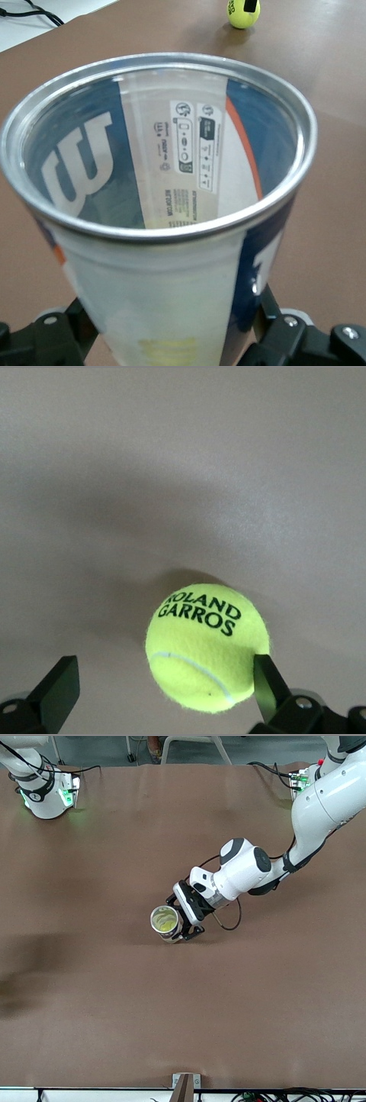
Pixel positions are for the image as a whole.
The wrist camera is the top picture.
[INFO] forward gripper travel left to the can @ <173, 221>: 0.023 m.
